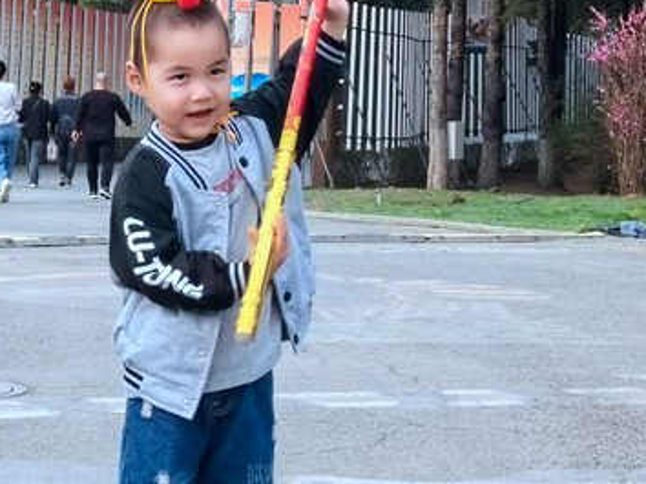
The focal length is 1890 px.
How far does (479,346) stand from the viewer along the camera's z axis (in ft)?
37.0

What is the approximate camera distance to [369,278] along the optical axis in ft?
49.1

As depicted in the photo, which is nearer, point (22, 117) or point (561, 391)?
point (561, 391)

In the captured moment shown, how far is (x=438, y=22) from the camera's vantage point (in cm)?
3559

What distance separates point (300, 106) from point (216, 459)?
2.98ft

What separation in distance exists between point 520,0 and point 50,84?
11.9m

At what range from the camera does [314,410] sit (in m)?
8.90

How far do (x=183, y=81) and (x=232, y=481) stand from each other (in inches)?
39.5

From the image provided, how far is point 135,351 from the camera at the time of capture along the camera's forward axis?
4.65 m

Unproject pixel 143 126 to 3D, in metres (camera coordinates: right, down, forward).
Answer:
(-4.72, -3.02, 49.52)

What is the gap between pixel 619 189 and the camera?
2943 cm

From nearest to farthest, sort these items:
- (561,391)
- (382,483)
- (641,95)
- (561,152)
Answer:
(382,483)
(561,391)
(641,95)
(561,152)

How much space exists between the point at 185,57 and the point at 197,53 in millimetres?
34

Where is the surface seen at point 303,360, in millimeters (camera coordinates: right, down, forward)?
(-106, 657, 10523)

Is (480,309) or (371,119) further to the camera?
(371,119)

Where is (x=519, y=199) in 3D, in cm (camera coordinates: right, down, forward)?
(272, -58, 2622)

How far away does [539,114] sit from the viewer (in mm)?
39179

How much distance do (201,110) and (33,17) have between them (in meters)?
38.1

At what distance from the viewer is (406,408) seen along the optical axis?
9014 millimetres

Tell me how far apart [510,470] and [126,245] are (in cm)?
329

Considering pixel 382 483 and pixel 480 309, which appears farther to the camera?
pixel 480 309

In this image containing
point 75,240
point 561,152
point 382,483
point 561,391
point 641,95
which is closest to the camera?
point 382,483

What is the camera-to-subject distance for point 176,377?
461cm
